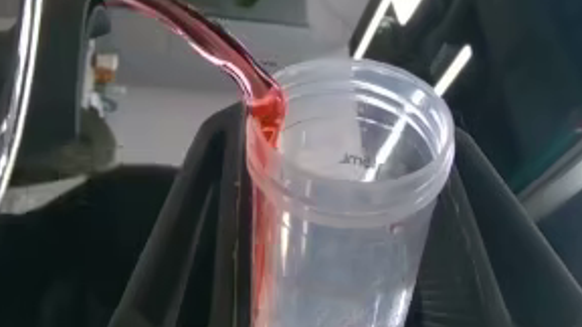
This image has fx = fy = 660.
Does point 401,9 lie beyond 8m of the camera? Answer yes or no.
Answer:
no
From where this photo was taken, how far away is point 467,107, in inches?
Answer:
181.9in
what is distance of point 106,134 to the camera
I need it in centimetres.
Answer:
272.0cm
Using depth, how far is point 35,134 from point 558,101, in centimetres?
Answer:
378.4cm
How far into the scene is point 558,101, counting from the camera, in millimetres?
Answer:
3758mm
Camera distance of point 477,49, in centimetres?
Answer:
444.8cm
